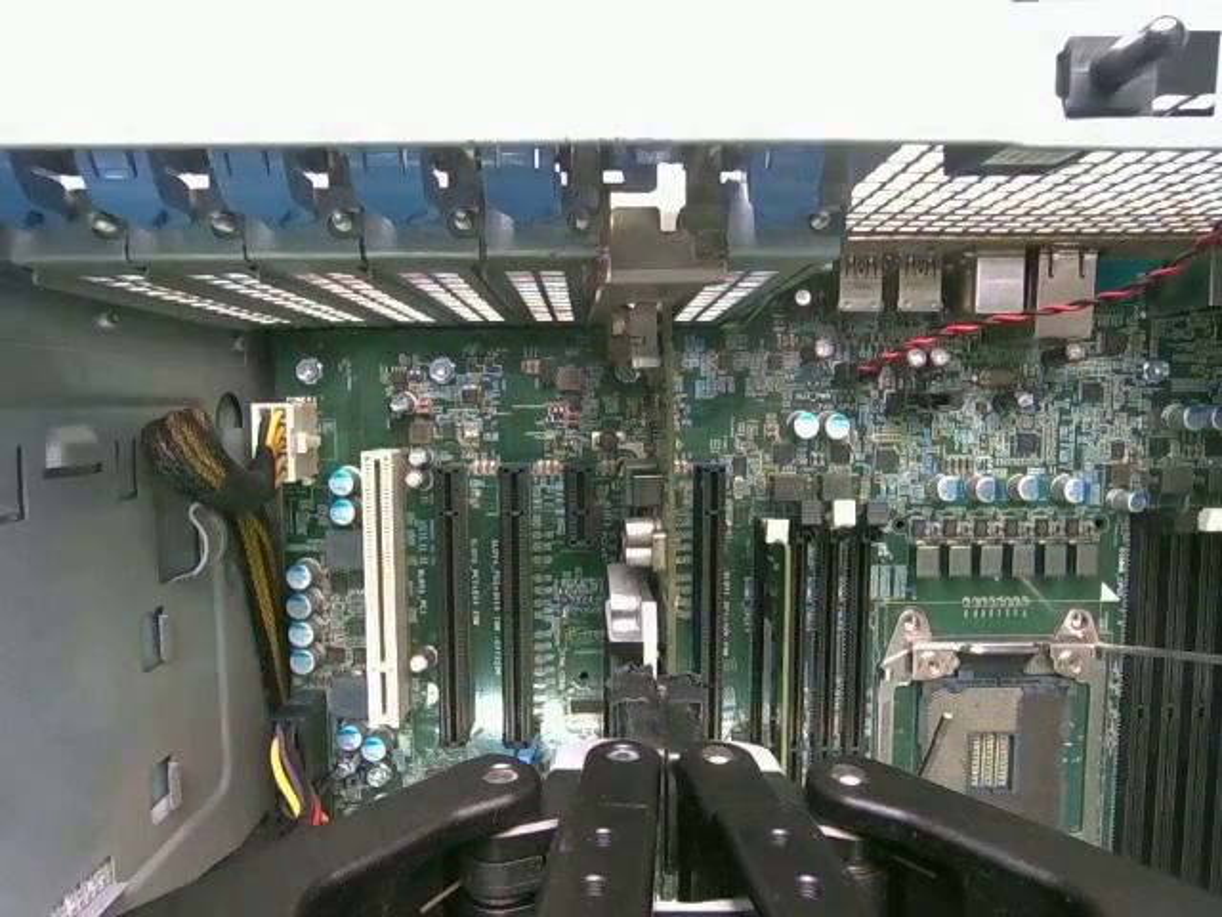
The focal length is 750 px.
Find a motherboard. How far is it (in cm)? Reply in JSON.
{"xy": [881, 558], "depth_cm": 24.5}
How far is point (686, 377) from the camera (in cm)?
24.0
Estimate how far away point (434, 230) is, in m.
0.128
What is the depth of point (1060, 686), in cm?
24.6
